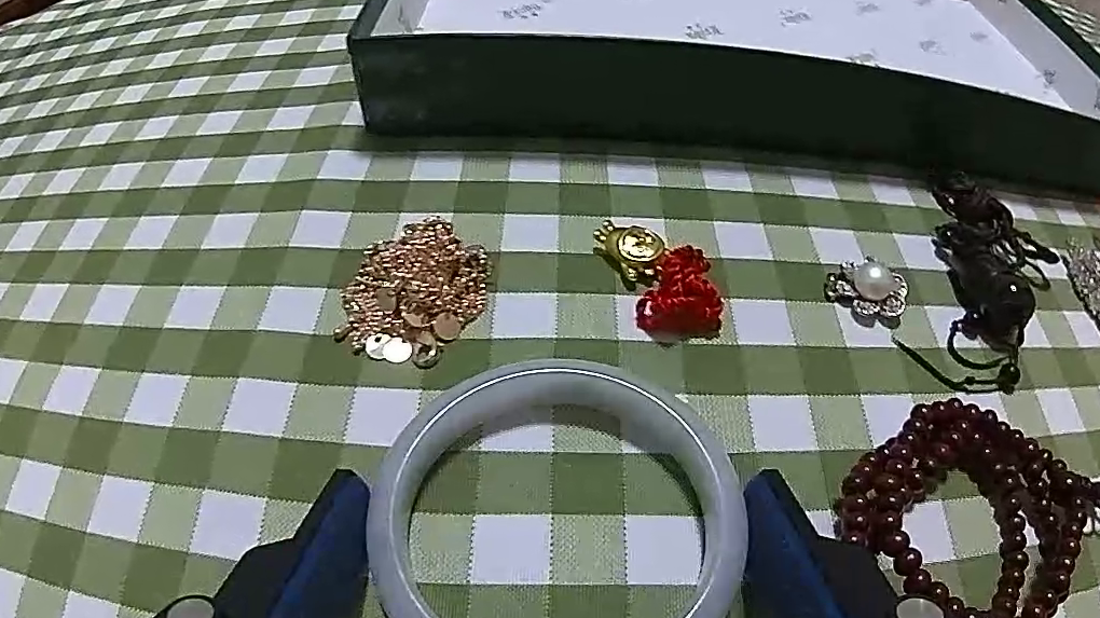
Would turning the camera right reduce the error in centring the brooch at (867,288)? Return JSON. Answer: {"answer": "yes"}
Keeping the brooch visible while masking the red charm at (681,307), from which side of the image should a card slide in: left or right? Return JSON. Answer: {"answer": "left"}
